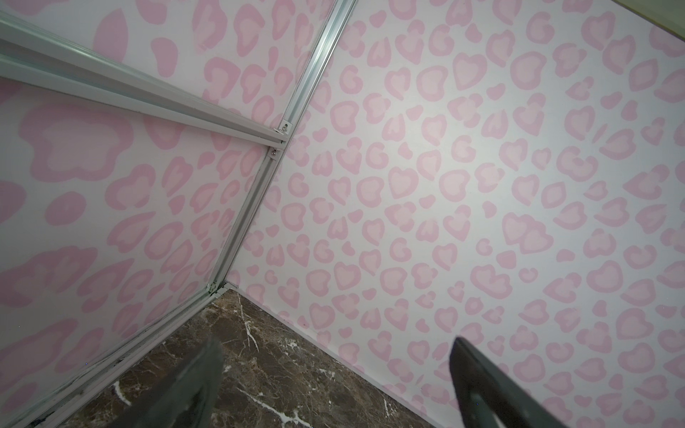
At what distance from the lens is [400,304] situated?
0.621 m

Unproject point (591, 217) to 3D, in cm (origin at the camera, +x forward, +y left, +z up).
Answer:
(53.4, -57.5, -0.6)

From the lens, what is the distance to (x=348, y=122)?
575 millimetres

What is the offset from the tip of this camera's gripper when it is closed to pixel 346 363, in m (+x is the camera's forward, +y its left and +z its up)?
(0.540, -0.035, -0.320)

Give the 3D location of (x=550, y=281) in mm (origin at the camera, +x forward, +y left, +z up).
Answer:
(562, -511, -149)

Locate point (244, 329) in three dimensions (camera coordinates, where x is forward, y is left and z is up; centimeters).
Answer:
(55.5, 20.5, -24.9)

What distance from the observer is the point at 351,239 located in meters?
0.615

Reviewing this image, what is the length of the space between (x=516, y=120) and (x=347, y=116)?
37.6cm

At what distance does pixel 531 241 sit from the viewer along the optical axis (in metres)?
0.558

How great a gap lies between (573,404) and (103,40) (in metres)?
1.047

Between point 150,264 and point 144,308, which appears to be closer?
point 150,264

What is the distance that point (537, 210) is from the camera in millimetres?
548

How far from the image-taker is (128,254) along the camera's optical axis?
1.170 ft

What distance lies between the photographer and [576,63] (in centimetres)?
49.8

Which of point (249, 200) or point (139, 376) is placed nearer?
point (139, 376)

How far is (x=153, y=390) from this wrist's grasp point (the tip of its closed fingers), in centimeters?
5.7

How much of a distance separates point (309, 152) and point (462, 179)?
1.219 ft

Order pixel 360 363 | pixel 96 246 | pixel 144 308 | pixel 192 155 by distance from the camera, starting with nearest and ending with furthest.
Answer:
1. pixel 96 246
2. pixel 192 155
3. pixel 144 308
4. pixel 360 363

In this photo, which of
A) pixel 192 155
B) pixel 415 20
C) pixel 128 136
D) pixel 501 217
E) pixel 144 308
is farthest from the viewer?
pixel 501 217

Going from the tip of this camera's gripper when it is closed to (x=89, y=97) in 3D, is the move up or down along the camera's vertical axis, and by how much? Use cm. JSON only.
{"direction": "up", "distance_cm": 13.5}

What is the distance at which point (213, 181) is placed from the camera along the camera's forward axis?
0.455 meters

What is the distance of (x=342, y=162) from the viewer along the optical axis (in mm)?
591

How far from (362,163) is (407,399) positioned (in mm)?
598

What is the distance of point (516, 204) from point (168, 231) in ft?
2.365

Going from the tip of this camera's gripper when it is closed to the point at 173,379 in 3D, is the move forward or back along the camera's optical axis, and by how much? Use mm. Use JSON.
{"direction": "back", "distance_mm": 22}

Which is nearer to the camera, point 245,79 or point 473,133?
point 245,79

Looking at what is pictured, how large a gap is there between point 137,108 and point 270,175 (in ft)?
1.219
